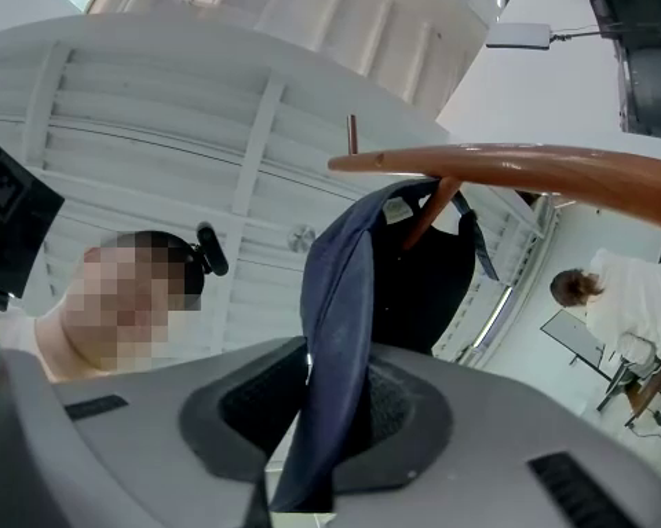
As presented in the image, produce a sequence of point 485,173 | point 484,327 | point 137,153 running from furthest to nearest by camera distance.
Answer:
point 484,327, point 137,153, point 485,173

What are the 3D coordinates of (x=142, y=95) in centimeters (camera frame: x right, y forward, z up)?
(-136.7, 85.7, 118.6)

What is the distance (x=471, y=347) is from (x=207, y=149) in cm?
501.3

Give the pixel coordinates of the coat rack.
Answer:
[591, 182]

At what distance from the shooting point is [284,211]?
63.58 inches

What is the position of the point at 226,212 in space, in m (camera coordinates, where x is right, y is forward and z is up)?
(-0.739, 1.335, 0.356)

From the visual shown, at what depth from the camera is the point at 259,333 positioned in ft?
6.74

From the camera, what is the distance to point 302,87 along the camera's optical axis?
1.12m

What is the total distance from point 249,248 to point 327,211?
2.390 ft

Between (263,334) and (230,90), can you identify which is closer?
(230,90)

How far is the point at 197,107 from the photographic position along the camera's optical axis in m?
1.06

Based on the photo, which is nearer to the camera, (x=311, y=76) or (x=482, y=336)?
(x=311, y=76)

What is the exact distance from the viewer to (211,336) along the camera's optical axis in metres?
1.82

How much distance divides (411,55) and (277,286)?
6827 mm

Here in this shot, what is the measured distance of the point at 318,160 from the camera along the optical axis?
153.0 cm

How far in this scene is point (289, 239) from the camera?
1.35m

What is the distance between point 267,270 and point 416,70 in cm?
660.8

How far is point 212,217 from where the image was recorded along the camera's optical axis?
4.734 feet
